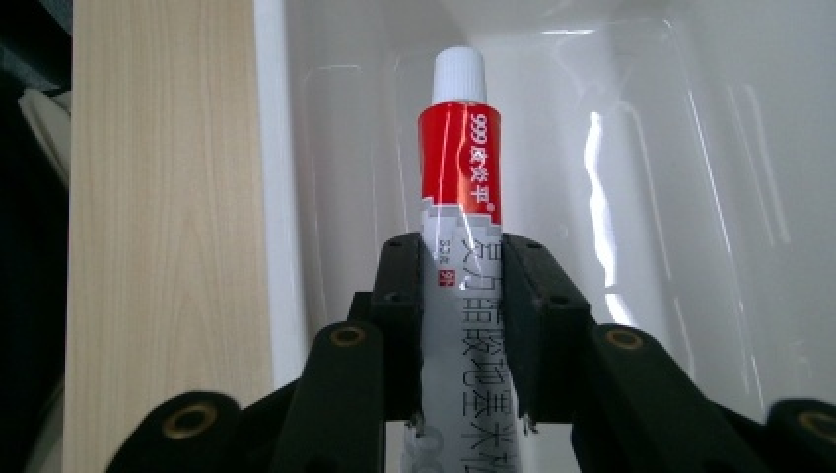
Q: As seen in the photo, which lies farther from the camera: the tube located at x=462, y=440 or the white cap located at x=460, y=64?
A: white cap
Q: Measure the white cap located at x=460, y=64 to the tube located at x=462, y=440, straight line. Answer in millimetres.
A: 89
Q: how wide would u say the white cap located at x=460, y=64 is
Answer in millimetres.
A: 13
